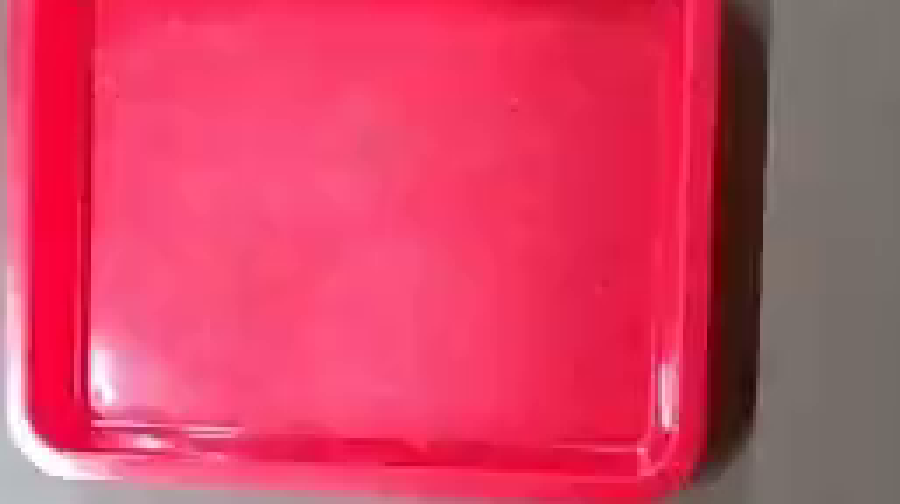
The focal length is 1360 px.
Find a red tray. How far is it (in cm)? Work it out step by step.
Position in the image: (365, 176)
Edge pixels: (8, 208), (712, 208)
Size in the image = 712 - 8 = 704 px
Real size ≈ 33.0 cm
Distance from the camera = focal length · real size / size in the image = 1360 · 33.0 / 704 = 63.8 cm
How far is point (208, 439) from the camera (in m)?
0.661
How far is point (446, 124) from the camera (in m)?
0.640
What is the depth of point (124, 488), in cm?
67.1
